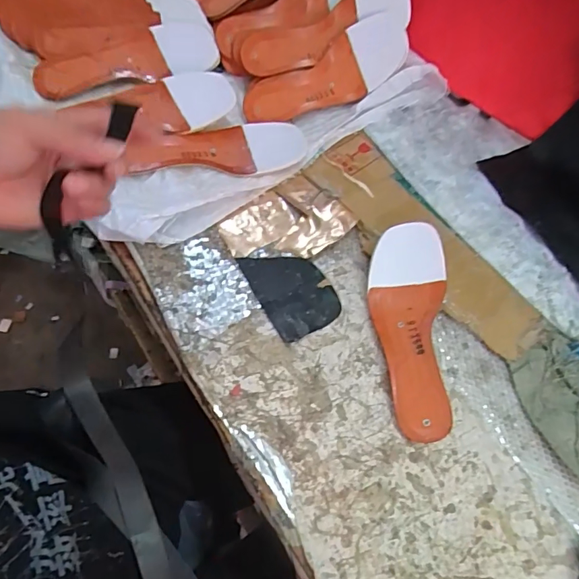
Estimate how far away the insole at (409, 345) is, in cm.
46.1
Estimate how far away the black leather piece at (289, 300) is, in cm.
48.8
